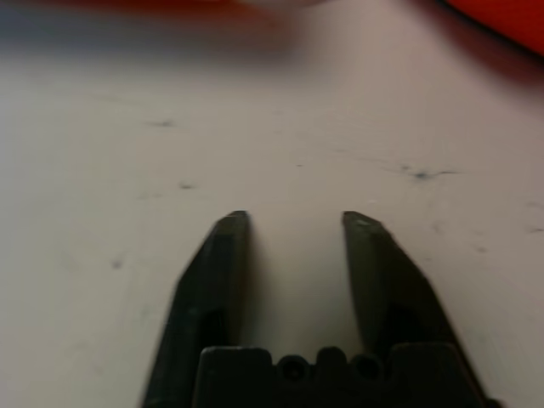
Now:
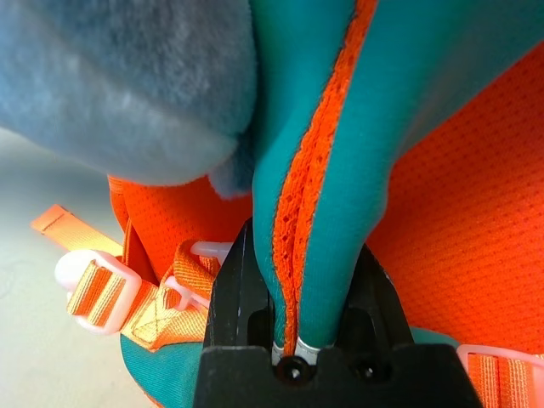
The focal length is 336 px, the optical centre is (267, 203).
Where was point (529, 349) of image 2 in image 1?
out of view
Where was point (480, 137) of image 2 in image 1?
out of view
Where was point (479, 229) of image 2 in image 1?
out of view
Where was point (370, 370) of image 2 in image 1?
on the gripper
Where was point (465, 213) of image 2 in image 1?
out of view
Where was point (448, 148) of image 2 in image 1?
out of view
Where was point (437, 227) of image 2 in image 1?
out of view
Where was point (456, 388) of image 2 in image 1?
on the gripper
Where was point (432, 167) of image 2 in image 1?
out of view
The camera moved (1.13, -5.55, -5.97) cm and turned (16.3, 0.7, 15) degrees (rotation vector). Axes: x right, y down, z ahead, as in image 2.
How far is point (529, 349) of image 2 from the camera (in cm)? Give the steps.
In image 1: out of view, so can't triangulate
Depth by eye: about 11.5 cm
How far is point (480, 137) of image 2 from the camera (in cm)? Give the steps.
In image 1: out of view, so can't triangulate
Depth by eye: about 9.8 cm
